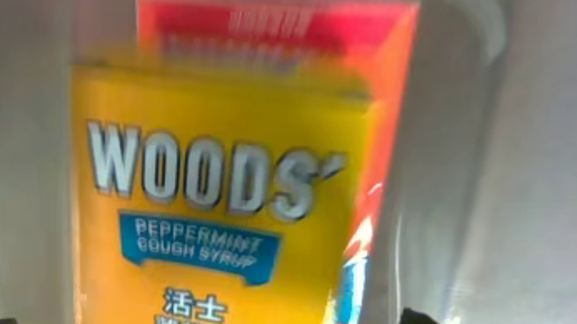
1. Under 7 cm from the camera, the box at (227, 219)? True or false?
False
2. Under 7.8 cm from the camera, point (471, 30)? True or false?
False
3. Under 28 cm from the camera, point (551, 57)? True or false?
True
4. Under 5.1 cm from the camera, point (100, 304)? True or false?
False
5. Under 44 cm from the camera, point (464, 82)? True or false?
True
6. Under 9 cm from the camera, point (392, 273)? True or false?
False
